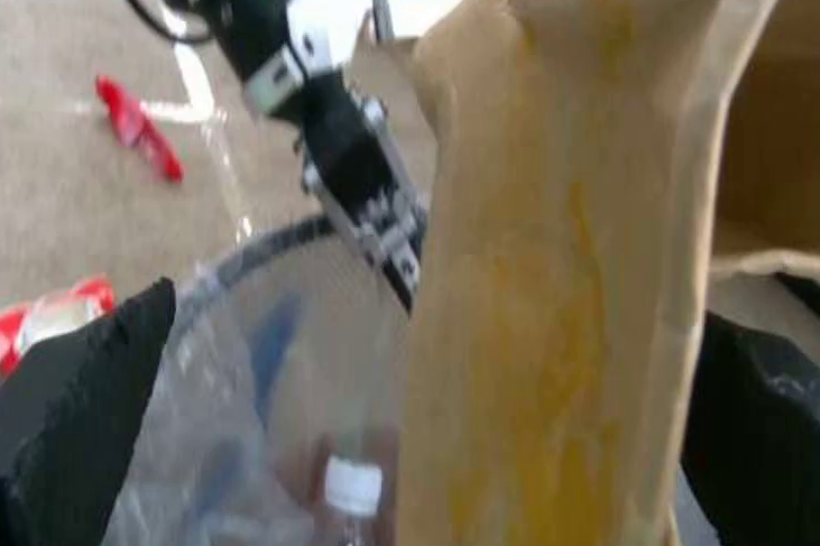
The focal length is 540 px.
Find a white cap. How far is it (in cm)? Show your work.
Position in the image: (352, 482)
Edges: (325, 481), (380, 493)
Span in pixels = √((380 − 325)² + (493 − 481)²) = 56 px
Actual span ≈ 3.2 cm
Depth = focal length × actual span ÷ span in pixels = 540 × 3.2 ÷ 56 = 30.9 cm
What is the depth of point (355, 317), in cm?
28.1
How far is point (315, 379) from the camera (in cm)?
28.6
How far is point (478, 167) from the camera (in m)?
0.112
